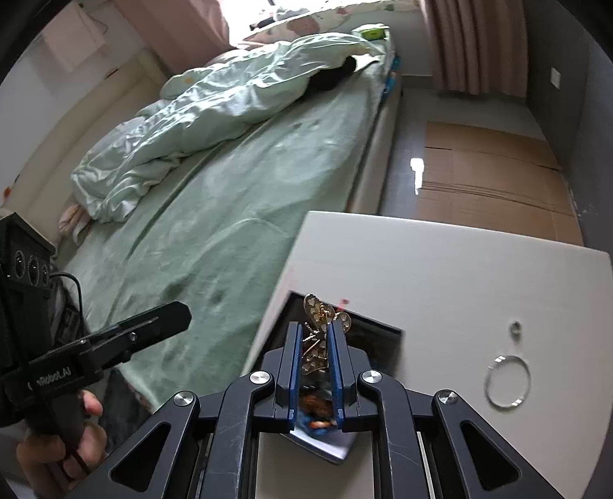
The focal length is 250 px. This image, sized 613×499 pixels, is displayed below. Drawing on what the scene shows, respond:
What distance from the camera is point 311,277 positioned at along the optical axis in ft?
0.935

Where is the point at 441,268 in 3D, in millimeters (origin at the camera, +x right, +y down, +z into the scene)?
(140, 18, 233)

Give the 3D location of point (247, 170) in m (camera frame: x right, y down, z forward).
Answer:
(-0.117, -0.156, 0.468)

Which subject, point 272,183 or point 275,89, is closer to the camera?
point 272,183

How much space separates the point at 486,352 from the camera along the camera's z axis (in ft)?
0.563

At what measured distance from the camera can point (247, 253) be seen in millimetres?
343

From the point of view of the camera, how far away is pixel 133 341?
0.102m

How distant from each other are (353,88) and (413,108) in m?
0.827

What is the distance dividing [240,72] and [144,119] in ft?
1.859

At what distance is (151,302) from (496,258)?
1.660 feet

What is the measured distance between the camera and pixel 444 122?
999mm

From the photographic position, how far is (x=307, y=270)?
29.3cm

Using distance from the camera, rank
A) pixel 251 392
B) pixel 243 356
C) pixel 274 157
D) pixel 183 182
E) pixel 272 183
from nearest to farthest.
pixel 251 392 → pixel 243 356 → pixel 272 183 → pixel 274 157 → pixel 183 182

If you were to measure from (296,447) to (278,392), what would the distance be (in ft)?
0.595

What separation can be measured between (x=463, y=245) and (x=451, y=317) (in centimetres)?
8.3

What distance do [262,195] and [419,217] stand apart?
1.961 feet

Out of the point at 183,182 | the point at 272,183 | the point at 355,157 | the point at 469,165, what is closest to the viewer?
the point at 272,183

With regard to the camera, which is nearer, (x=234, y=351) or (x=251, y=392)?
(x=251, y=392)

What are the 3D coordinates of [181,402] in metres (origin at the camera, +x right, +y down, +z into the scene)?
(-0.039, 0.046, 0.059)

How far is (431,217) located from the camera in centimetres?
76.9

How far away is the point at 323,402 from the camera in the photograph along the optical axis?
0.179 metres

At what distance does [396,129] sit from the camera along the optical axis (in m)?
1.076
